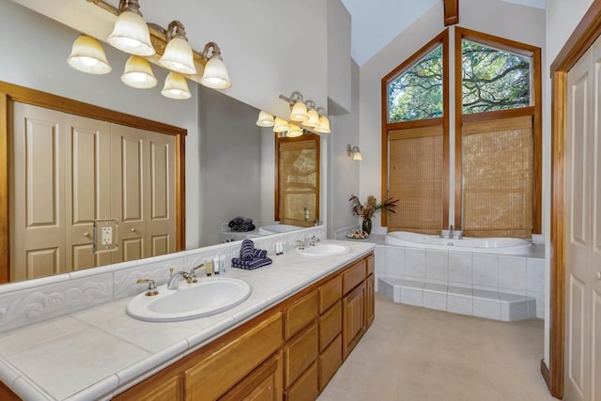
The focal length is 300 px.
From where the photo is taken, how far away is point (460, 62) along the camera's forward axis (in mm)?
4371

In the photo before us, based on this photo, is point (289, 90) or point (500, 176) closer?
point (289, 90)

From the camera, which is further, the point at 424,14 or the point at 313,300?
the point at 424,14

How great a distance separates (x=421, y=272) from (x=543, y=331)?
1.20m

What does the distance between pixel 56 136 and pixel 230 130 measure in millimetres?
1038

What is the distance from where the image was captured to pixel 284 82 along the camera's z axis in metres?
2.50

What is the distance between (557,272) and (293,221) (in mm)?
1836

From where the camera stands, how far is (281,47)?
2428 mm

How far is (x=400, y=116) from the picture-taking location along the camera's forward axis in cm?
487

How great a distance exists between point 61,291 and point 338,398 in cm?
160

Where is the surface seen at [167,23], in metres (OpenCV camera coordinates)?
(-0.67, -0.89, 1.49)

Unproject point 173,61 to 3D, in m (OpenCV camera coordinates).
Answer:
(-0.58, -0.63, 1.35)

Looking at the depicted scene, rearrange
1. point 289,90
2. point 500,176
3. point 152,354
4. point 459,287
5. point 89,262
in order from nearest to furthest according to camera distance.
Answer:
point 152,354
point 89,262
point 289,90
point 459,287
point 500,176

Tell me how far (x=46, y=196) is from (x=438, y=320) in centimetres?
319

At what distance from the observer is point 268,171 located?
231 cm

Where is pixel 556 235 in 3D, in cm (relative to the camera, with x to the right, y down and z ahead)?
(152, 21, 176)

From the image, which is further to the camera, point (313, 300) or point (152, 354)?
point (313, 300)

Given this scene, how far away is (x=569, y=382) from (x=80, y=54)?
2.90 meters

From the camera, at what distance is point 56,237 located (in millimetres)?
1104

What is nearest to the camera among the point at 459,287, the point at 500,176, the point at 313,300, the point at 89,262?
the point at 89,262

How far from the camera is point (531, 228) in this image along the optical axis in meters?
3.97

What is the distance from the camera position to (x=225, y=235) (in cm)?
190

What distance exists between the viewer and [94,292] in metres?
1.17
